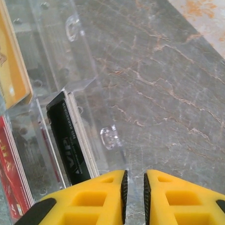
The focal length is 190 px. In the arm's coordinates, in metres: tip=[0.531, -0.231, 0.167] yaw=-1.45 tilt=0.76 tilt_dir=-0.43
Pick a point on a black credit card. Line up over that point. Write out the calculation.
Black credit card: pixel (69, 141)
Going straight down, the gripper lands at: (80, 157)
Offset right in the image ≈ -0.024 m
Offset up in the image ≈ 0.018 m
Image right, in the arm's axes = (cos(yaw), sin(yaw)) = (cos(-1.45), sin(-1.45)) = (0.121, -0.993)
Image up, in the arm's axes = (-sin(yaw), cos(yaw)) = (0.993, 0.121)
Move = offset right × image right + offset up × image up = -0.024 × (0.121, -0.993) + 0.018 × (0.993, 0.121) = (0.015, 0.026) m
Goal = tip + move = (0.531, -0.231) + (0.015, 0.026) = (0.546, -0.205) m
Length of the move = √(0.015² + 0.026²) = 0.030 m
Already lined up (within 0.02 m)? 0.030 ≥ 0.02, so no
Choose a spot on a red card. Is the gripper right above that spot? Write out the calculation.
Red card: pixel (5, 171)
Going straight down, the gripper lands at: (80, 157)
Offset right in the image ≈ -0.073 m
Offset up in the image ≈ -0.008 m
Image right, in the arm's axes = (cos(yaw), sin(yaw)) = (cos(-1.45), sin(-1.45)) = (0.121, -0.993)
Image up, in the arm's axes = (-sin(yaw), cos(yaw)) = (0.993, 0.121)
Move = offset right × image right + offset up × image up = -0.073 × (0.121, -0.993) + (-0.008) × (0.993, 0.121) = (-0.017, 0.072) m
Goal = tip + move = (0.531, -0.231) + (-0.017, 0.072) = (0.514, -0.159) m
Length of the move = √((-0.017)² + 0.072²) = 0.074 m
Lined up (within 0.02 m)? 0.074 ≥ 0.02, so no
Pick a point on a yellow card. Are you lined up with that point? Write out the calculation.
Yellow card: pixel (5, 53)
Going straight down, the gripper lands at: (80, 157)
Offset right in the image ≈ -0.076 m
Offset up in the image ≈ 0.092 m
Image right, in the arm's axes = (cos(yaw), sin(yaw)) = (cos(-1.45), sin(-1.45)) = (0.121, -0.993)
Image up, in the arm's axes = (-sin(yaw), cos(yaw)) = (0.993, 0.121)
Move = offset right × image right + offset up × image up = -0.076 × (0.121, -0.993) + 0.092 × (0.993, 0.121) = (0.082, 0.087) m
Goal = tip + move = (0.531, -0.231) + (0.082, 0.087) = (0.613, -0.144) m
Length of the move = √(0.082² + 0.087²) = 0.120 m
Lined up (within 0.02 m)? 0.120 ≥ 0.02, so no
